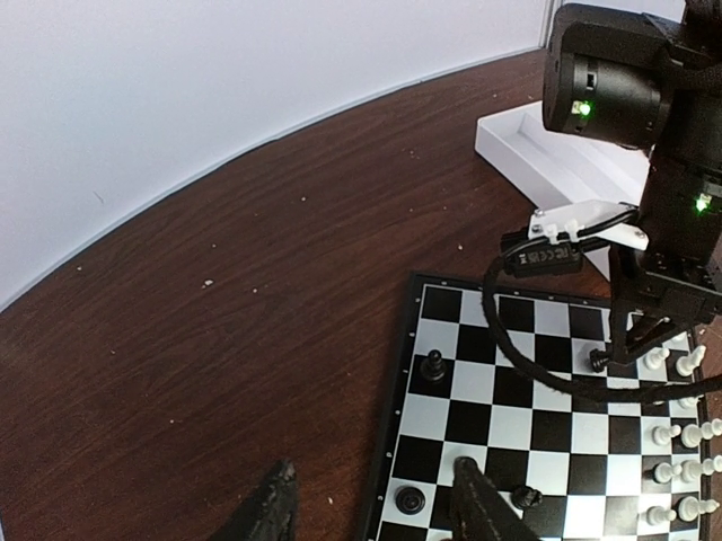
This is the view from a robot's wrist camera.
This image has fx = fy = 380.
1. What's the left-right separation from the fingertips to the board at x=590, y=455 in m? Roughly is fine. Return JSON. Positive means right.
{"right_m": 0.16}
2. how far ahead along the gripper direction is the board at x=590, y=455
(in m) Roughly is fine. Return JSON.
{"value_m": 0.09}
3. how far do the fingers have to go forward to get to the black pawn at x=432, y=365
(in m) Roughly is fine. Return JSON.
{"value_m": 0.16}
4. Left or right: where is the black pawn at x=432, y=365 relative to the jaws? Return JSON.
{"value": "right"}
